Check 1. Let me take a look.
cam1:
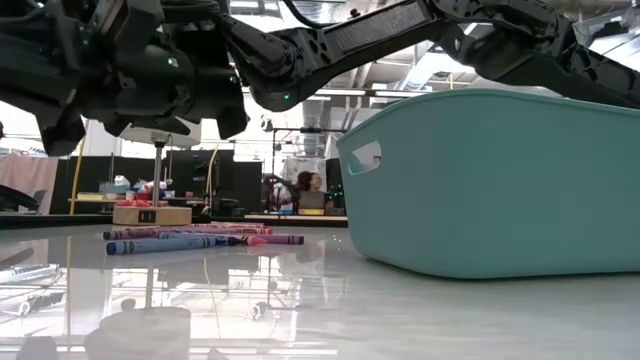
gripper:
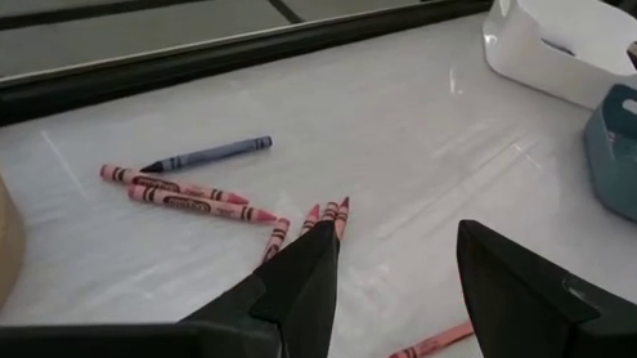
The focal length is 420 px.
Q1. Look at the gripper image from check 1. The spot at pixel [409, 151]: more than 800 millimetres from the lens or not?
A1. No

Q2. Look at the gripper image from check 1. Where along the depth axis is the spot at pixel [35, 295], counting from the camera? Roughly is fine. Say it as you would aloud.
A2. Two hundred eighteen millimetres

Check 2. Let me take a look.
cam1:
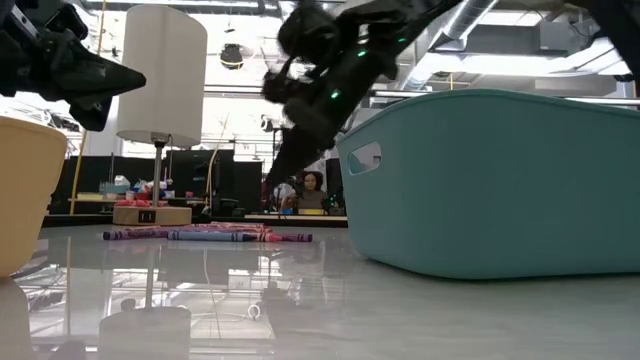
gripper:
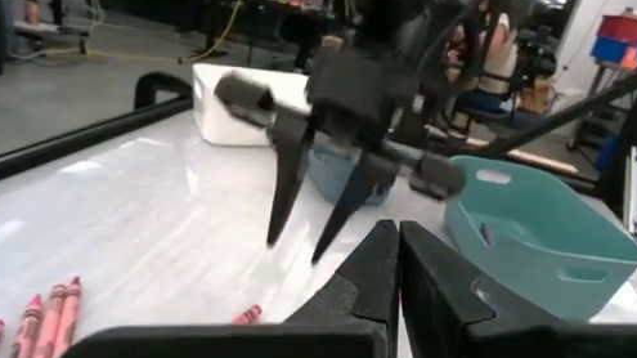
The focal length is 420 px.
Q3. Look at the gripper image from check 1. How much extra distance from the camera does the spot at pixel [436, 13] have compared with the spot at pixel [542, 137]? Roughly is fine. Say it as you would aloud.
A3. Ninety-one millimetres

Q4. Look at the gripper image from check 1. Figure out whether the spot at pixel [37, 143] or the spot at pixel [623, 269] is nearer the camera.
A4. The spot at pixel [37, 143]

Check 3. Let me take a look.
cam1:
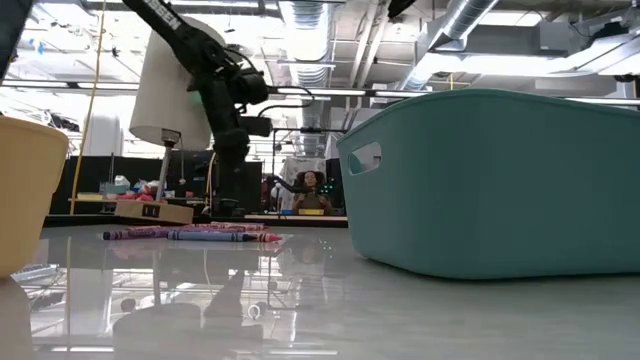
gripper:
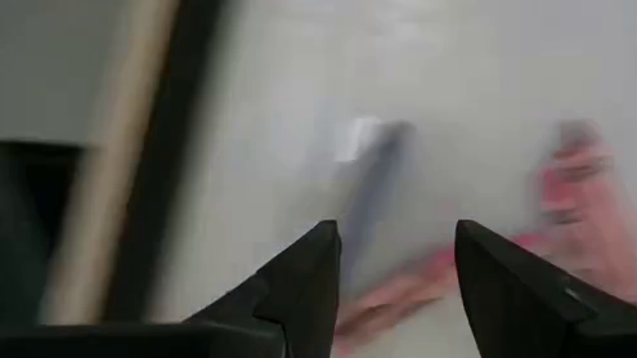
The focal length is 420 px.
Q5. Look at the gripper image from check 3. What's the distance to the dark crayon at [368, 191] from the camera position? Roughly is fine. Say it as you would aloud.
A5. Two hundred millimetres

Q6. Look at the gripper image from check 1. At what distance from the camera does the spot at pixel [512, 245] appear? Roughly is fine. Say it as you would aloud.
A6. Eighty-six millimetres

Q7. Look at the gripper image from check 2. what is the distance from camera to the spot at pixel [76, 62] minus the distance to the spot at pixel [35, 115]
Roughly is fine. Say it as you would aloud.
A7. Nine hundred thirty-four millimetres

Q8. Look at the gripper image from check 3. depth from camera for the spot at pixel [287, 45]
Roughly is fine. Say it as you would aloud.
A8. Two hundred ten millimetres

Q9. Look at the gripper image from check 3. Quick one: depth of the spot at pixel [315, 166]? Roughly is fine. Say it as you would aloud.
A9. Two hundred eight millimetres

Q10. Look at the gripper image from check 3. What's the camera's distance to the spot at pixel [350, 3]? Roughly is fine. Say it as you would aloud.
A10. Two hundred three millimetres

